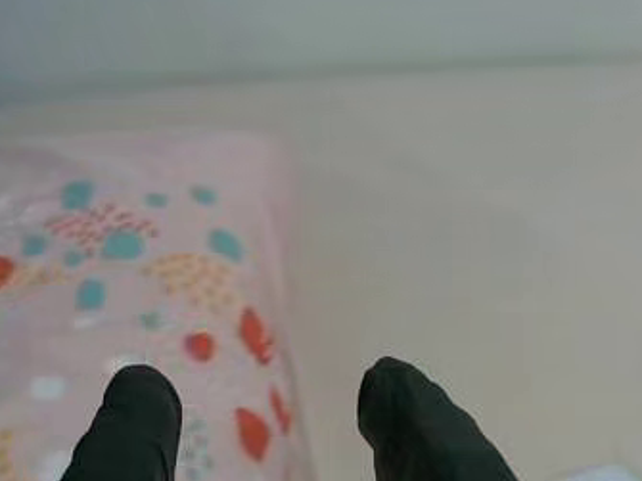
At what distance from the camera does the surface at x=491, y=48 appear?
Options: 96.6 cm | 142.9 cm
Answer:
96.6 cm
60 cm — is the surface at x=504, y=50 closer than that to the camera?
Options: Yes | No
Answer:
No
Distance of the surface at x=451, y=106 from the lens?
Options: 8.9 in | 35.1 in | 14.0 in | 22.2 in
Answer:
35.1 in
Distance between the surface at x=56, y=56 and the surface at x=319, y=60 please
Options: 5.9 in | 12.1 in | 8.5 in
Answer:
12.1 in
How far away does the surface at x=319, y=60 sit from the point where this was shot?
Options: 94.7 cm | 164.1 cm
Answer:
94.7 cm
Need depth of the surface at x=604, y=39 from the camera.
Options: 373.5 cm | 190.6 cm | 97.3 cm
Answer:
97.3 cm
